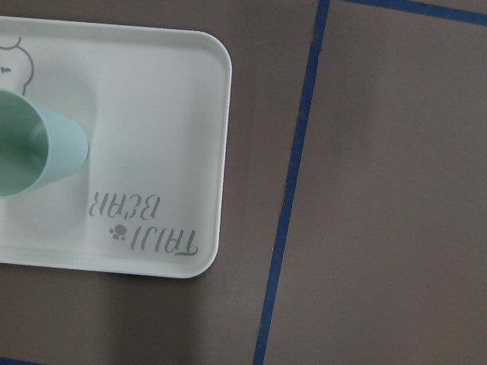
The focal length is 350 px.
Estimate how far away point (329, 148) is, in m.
0.329
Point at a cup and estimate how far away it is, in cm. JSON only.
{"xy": [30, 148], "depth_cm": 32.3}
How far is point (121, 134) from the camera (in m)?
0.327
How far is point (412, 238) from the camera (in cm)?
33.5
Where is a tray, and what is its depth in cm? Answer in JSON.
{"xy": [152, 114], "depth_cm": 32.5}
